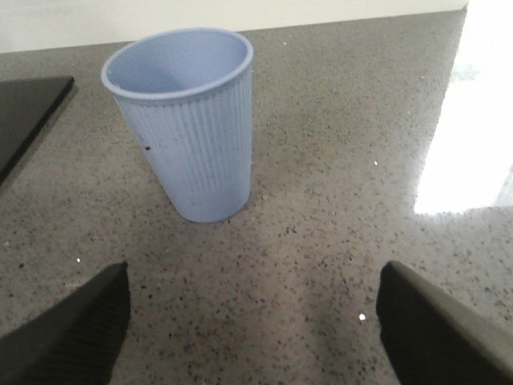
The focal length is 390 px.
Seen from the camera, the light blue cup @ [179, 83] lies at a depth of 265 mm.
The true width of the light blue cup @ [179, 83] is 69 mm.
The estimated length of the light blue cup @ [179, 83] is 113 mm.
